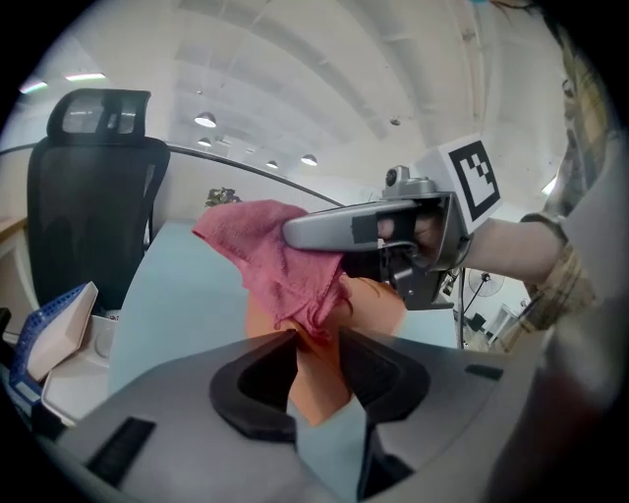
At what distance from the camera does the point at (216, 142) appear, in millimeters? 3895
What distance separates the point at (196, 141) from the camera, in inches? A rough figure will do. 137
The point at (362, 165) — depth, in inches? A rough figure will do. 151
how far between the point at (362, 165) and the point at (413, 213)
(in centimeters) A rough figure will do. 468
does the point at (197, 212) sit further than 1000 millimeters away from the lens No
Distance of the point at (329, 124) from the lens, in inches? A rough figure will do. 128
